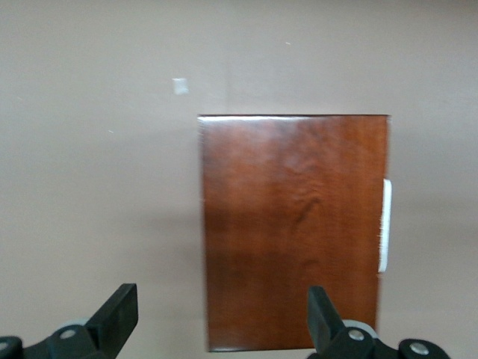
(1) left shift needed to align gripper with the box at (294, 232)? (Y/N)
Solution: N
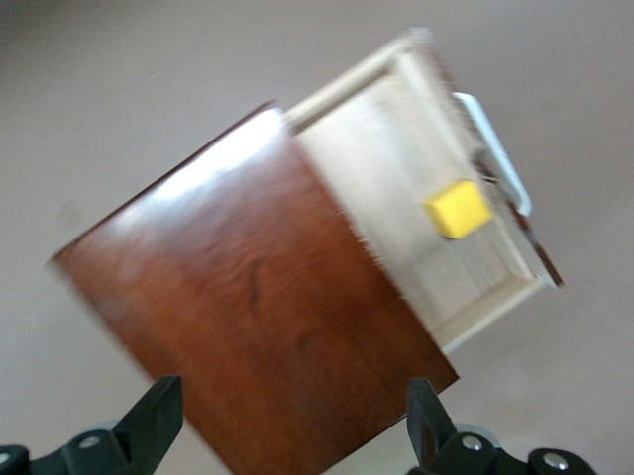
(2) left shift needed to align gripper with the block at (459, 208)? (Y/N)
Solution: N
